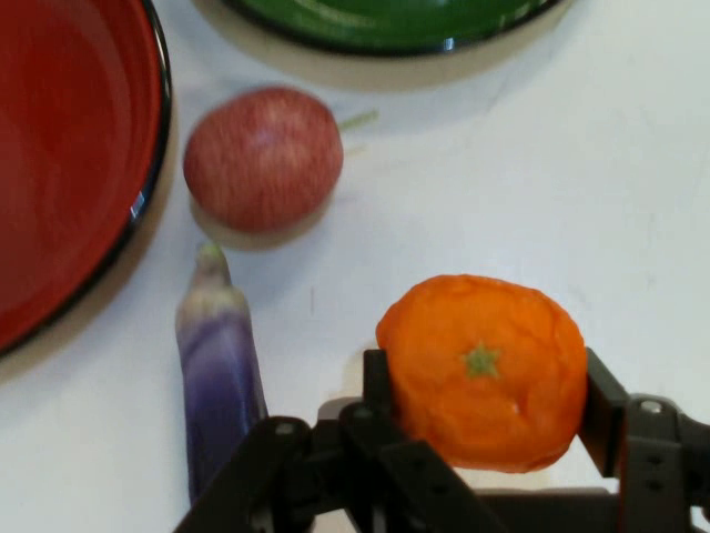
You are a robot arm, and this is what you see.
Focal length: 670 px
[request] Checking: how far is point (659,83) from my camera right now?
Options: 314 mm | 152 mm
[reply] 314 mm
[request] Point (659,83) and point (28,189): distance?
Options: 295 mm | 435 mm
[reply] 295 mm
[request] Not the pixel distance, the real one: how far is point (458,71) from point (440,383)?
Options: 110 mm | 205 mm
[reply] 205 mm
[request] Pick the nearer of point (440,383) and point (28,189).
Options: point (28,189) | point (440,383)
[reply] point (440,383)
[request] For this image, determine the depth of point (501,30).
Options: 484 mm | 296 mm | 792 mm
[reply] 296 mm
